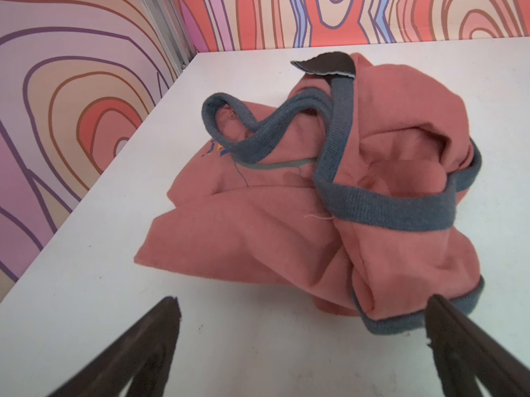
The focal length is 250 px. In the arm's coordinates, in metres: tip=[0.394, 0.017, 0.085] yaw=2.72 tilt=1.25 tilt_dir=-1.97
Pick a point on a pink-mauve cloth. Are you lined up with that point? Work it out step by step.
Pink-mauve cloth: at (250, 227)
Where the gripper would land, going straight down: (310, 357)
Error right in the image ~ -0.029 m
Error up in the image ~ 0.050 m
Image right, in the arm's axes = (cos(yaw), sin(yaw)) = (cos(2.72), sin(2.72)) = (-0.912, 0.409)
Image up, in the arm's axes = (-sin(yaw), cos(yaw)) = (-0.409, -0.912)
Move = error right * image right + error up * image up = -0.029 * (-0.912, 0.409) + 0.050 * (-0.409, -0.912) = (0.006, -0.057) m
Goal = tip + move = (0.394, 0.017) + (0.006, -0.057) = (0.400, -0.040) m
Distance to move = sqrt(0.006**2 + (-0.057)**2) = 0.057 m
Lined up (within 0.02 m)? 0.057 >= 0.02, so no
